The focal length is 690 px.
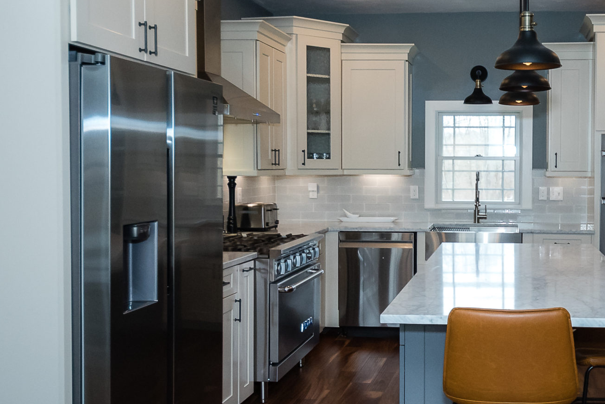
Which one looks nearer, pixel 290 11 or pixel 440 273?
pixel 440 273

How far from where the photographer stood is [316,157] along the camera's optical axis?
228 inches

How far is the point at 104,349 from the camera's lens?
2.42 meters

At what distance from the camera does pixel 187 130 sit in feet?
9.43

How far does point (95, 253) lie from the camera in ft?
7.93

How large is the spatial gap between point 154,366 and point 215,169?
2.96 ft

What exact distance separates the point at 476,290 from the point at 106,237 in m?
1.36

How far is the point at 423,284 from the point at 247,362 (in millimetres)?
1576

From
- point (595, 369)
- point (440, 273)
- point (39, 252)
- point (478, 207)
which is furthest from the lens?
point (478, 207)

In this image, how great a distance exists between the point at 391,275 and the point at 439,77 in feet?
6.20

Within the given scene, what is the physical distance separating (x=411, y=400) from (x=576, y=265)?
1.28m

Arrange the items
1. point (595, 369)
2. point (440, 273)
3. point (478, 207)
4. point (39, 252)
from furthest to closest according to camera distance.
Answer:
point (478, 207), point (595, 369), point (440, 273), point (39, 252)

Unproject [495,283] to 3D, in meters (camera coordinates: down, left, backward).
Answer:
(0.34, -0.80, -2.78)

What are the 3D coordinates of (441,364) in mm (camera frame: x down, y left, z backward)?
(615, -528, -2562)

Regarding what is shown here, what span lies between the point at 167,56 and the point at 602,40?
383 centimetres

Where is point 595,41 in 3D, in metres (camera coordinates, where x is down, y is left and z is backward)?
(-1.32, -2.39, -5.37)

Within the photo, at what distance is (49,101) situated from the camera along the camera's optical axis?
2.35 meters

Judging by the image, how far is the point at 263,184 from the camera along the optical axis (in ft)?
19.6

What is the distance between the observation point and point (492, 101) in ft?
18.6

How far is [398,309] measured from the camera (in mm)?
2309

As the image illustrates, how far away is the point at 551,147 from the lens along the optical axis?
5679 millimetres

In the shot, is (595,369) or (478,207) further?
(478,207)

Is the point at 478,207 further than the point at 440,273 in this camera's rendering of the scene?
Yes
